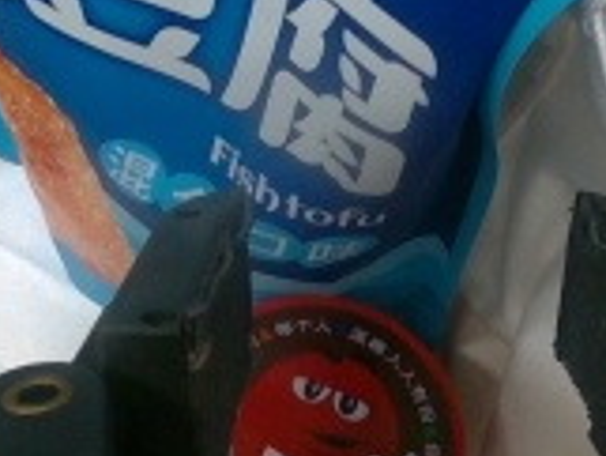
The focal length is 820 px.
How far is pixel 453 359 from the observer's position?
0.744ft

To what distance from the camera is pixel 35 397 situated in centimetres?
7.0

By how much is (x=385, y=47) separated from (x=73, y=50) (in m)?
0.064

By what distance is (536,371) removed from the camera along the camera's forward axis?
0.188 metres

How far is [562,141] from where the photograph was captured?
0.177 meters

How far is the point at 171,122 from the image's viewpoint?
0.153 meters

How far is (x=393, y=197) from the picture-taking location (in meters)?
0.145

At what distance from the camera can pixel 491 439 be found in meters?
0.190

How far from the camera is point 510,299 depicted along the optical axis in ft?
0.675

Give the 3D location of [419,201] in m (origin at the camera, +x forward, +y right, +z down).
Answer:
(0.148, 0.021, -0.005)

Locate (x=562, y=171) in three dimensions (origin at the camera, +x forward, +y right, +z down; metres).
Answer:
(0.182, 0.058, -0.013)

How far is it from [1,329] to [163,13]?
5.95 inches

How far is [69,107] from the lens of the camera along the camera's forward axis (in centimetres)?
16.5

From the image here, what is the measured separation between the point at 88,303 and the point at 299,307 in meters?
0.102

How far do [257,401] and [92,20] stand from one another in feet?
0.268

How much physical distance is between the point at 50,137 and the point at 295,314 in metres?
0.066

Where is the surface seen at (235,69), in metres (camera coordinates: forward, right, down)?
(0.138, -0.011, -0.027)

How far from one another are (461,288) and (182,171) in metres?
0.094
